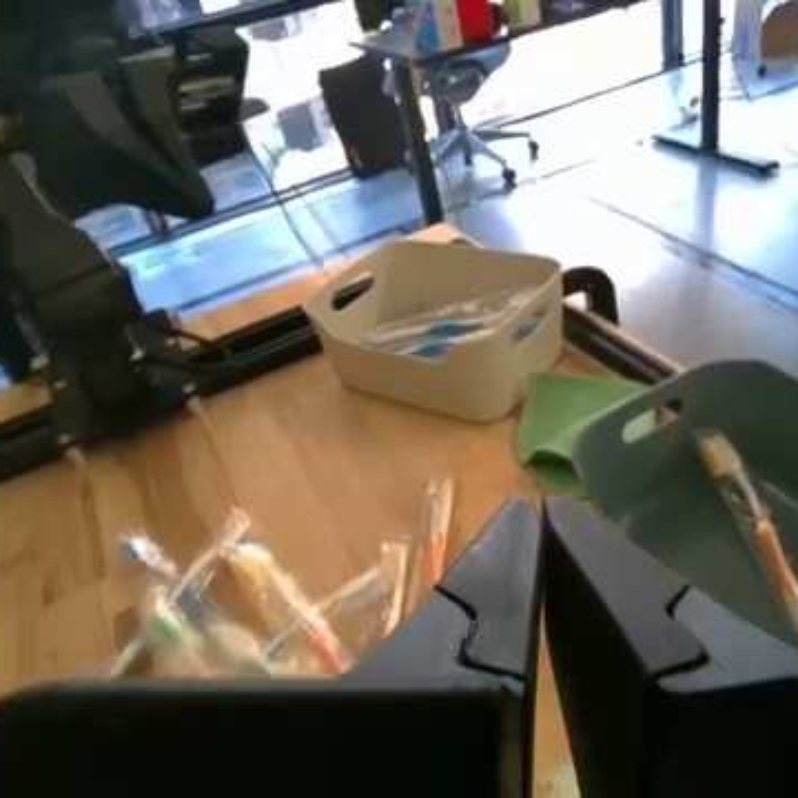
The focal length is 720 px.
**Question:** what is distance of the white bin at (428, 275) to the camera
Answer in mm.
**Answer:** That's 671 mm.

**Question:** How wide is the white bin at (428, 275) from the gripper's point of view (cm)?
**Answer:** Around 22.2 cm across.

